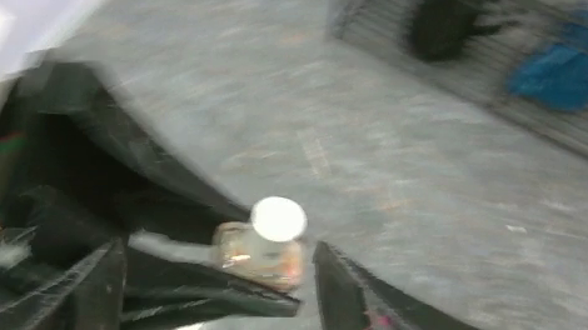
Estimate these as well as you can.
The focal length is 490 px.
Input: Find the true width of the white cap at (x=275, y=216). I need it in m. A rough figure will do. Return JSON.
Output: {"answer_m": 0.02}
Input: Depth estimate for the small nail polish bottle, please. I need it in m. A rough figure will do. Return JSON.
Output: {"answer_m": 0.17}
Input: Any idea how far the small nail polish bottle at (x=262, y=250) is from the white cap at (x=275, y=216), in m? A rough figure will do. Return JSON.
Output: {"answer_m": 0.02}
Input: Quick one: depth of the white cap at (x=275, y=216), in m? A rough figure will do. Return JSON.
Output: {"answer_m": 0.16}
